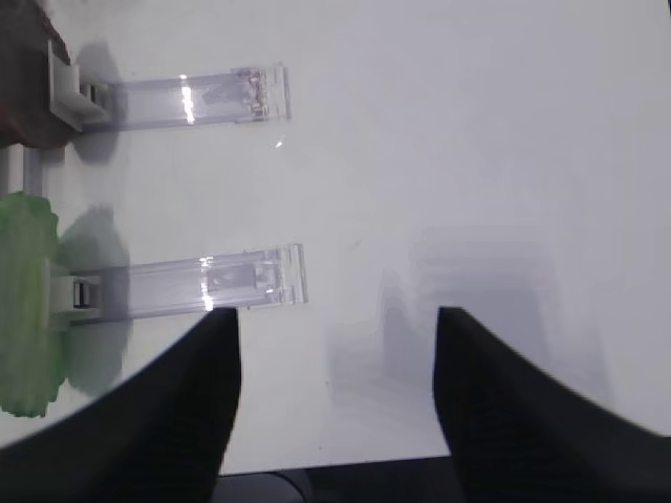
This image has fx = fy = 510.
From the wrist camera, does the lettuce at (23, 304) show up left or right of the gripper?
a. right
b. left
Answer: b
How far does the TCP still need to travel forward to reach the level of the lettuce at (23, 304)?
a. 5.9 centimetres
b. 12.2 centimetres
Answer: b
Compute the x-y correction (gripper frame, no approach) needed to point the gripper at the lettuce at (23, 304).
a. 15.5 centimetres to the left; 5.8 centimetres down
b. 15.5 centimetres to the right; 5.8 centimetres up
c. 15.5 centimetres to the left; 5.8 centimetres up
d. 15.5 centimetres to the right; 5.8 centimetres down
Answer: a
